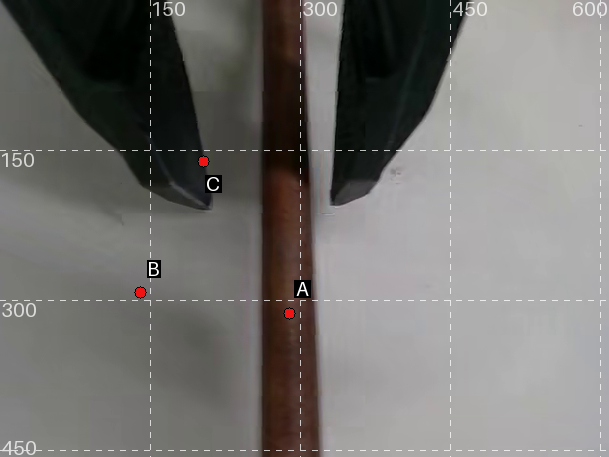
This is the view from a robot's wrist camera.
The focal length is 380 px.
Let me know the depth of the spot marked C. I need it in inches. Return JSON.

{"value_in": 3.7}

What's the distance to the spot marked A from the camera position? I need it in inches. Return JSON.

{"value_in": 3.3}

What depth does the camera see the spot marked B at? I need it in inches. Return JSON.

{"value_in": 3.7}

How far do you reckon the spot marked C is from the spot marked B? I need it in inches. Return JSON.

{"value_in": 1.4}

